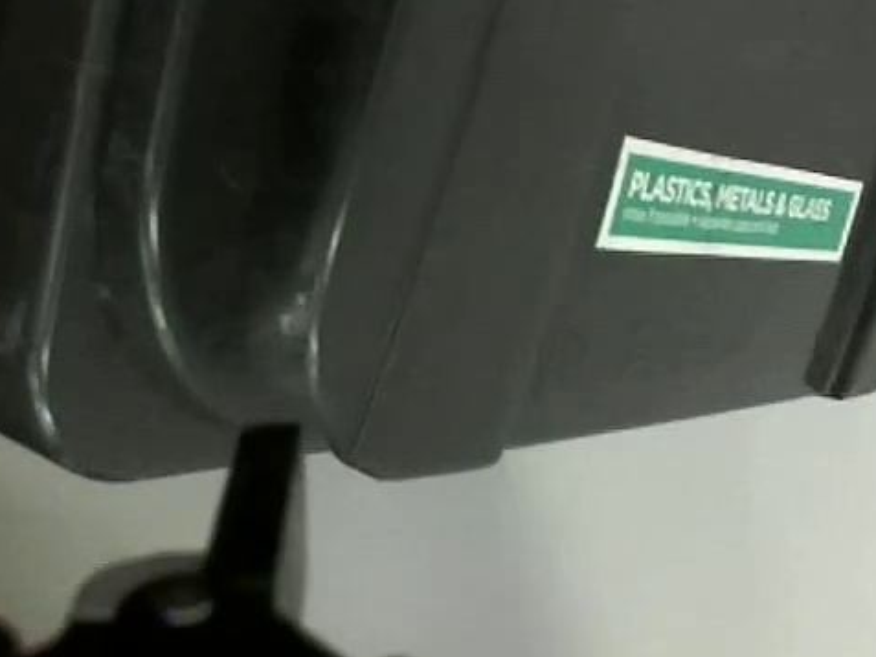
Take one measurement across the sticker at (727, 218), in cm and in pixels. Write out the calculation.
Real span ≈ 3.1 cm
Edges: (720, 257), (739, 159)
Apparent span = √((739 − 720)² + (257 − 159)²) = 100 px
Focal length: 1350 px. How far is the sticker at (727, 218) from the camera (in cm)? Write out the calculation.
Distance from the camera = focal length × real span ÷ apparent span = 1350 × 3.1 ÷ 100 = 41.9 cm
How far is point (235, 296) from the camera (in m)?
0.30
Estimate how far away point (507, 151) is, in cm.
31.2
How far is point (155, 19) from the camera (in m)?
0.27
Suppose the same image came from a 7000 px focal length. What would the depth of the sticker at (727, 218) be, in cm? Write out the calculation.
Distance from the camera = focal length × real span ÷ apparent span = 7000 × 3.1 ÷ 100 = 217.0 cm
